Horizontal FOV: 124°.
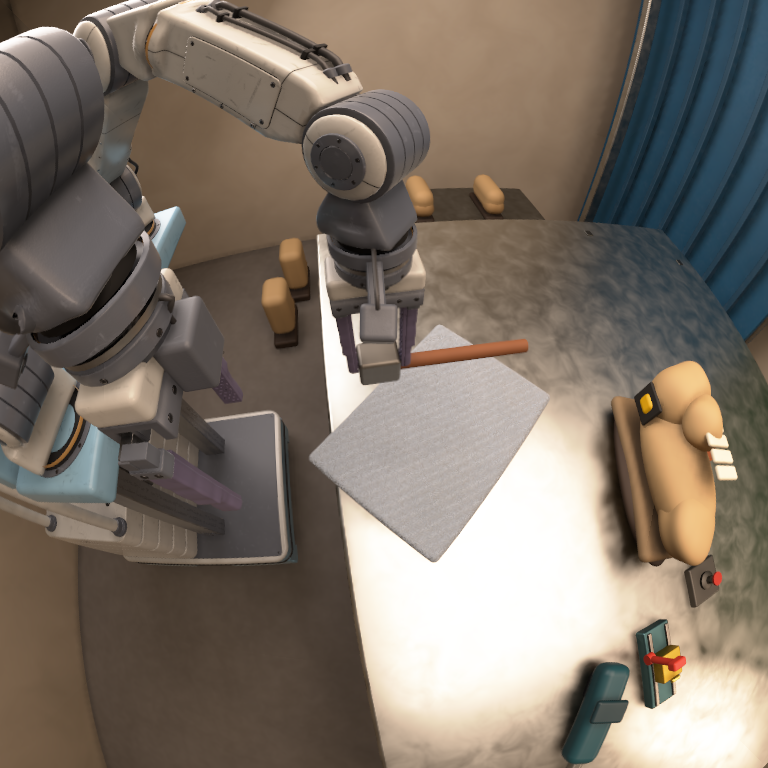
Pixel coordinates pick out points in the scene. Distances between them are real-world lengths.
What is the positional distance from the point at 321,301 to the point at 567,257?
0.650 meters

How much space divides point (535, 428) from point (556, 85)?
2.050 meters

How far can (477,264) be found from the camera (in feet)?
2.623

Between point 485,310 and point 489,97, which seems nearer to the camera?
point 485,310

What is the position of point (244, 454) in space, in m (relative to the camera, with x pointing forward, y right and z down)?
(1.194, -0.500, 0.253)

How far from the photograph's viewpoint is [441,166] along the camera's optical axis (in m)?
1.821

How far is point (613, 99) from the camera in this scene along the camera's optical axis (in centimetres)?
136.7

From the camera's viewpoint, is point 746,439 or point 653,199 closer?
point 746,439

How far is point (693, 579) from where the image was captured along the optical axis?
396mm

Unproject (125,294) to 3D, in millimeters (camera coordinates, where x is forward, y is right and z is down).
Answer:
(100, -92, -32)

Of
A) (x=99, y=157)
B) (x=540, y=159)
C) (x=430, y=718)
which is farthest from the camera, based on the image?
(x=540, y=159)

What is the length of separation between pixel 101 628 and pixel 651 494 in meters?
2.006

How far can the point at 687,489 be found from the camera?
0.372 meters

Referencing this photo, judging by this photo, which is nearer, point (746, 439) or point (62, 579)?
point (746, 439)

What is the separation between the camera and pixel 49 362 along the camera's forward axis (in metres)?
0.096

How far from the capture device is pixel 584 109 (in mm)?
1460

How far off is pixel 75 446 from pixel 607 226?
1378 millimetres

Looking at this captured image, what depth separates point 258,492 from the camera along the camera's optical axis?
1123 mm

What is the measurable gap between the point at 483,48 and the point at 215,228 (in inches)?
73.53

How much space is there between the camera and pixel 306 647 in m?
1.029

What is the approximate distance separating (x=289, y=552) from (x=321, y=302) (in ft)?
2.691

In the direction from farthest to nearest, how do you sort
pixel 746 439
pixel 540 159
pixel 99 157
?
1. pixel 540 159
2. pixel 746 439
3. pixel 99 157

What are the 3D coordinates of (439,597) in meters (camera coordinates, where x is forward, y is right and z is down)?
(0.451, 0.081, 0.311)
